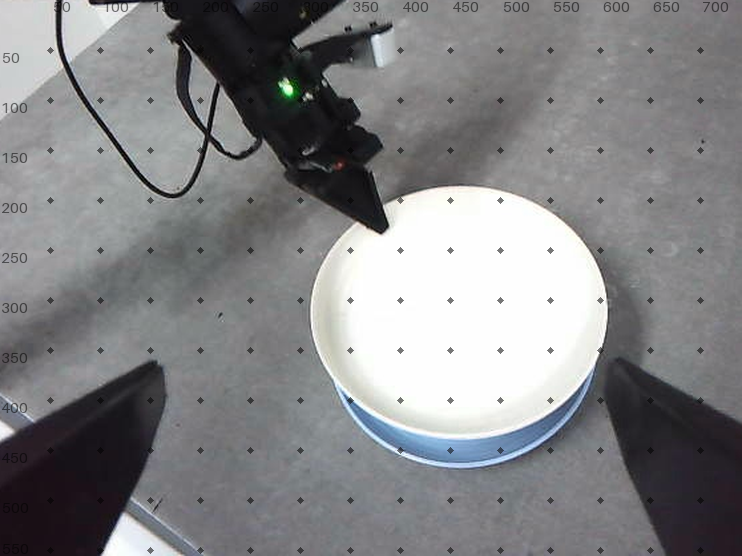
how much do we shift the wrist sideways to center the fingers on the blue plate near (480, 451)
2.5 inches to the right or so.
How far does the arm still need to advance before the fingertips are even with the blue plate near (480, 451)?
8.3 inches.
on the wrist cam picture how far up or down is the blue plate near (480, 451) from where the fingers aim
Nudge it 8.0 inches down.
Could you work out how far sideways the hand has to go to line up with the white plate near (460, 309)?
Just about 2.2 inches to the right.
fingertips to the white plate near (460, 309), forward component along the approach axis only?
I'd say 11.0 inches.
